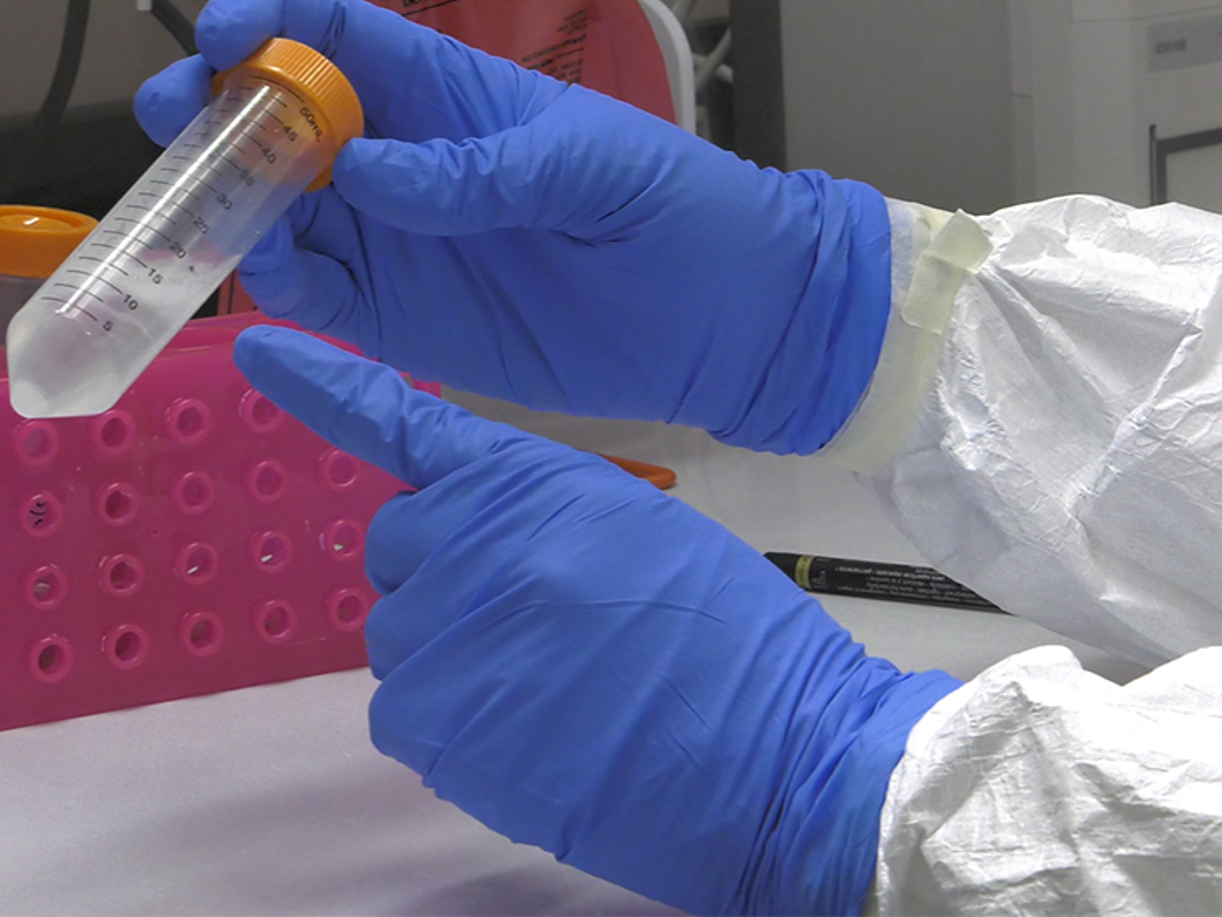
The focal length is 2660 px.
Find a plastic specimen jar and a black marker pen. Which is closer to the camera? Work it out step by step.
Plastic specimen jar: at (181, 229), depth ≈ 63.0 cm
Black marker pen: at (877, 581), depth ≈ 79.2 cm
Depths: 63.0 < 79.2
Answer: plastic specimen jar
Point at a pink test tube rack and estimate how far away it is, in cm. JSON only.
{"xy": [57, 549], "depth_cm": 71.9}
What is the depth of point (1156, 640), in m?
0.715
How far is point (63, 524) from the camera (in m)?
0.719
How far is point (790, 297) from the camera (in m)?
0.738
